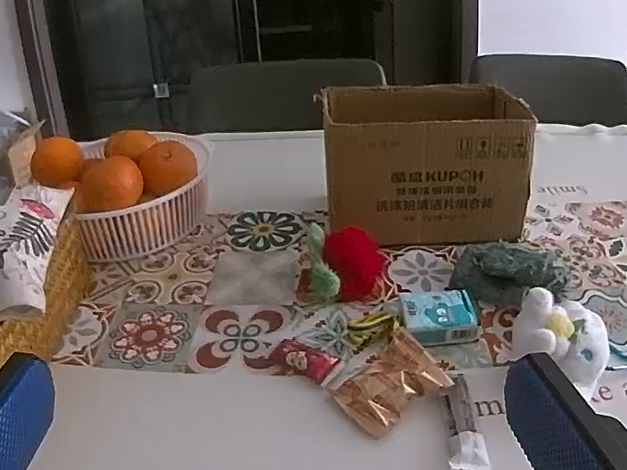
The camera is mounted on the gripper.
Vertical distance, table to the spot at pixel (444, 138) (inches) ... 5.4
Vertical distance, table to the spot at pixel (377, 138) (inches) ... 5.5
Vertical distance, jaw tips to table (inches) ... 10.4
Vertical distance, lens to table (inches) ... 14.1
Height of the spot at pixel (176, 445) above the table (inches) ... 0.0
